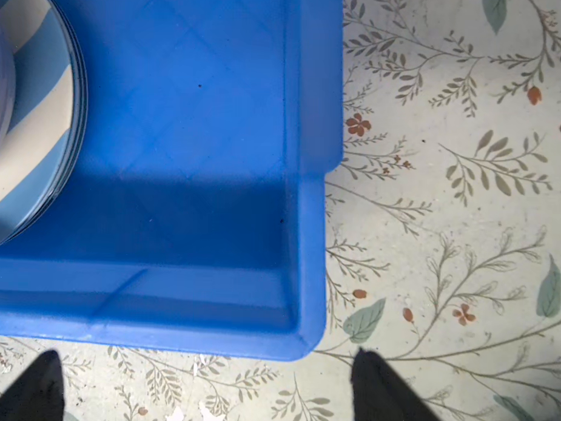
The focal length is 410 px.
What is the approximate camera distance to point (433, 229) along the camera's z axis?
0.939 feet

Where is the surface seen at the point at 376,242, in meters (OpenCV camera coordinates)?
(0.059, 0.017, 0.287)

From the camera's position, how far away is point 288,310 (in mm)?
208

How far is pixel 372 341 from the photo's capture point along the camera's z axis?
0.292 meters

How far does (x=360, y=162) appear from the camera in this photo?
28.2cm

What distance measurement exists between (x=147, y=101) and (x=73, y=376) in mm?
191

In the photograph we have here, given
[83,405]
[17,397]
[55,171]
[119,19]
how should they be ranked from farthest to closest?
[83,405], [119,19], [55,171], [17,397]

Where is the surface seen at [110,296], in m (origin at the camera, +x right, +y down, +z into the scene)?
(-0.091, 0.042, 0.214)

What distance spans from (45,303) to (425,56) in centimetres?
26.6

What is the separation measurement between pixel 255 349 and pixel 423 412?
115 mm

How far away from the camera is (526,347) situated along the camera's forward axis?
293mm

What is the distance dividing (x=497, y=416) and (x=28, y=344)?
0.312 metres

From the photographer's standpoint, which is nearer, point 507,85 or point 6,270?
point 6,270

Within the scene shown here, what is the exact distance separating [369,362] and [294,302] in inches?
4.15

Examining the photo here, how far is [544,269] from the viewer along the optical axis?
0.949 ft

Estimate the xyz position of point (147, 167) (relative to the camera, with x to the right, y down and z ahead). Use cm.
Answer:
(-9.4, -2.8, 27.4)

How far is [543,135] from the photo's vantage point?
28.3cm

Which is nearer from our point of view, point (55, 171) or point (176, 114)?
point (55, 171)

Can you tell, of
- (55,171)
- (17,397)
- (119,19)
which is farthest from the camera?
(119,19)

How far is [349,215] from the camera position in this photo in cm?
28.5

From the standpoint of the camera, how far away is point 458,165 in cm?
28.3

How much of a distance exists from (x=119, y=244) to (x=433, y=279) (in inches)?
8.16
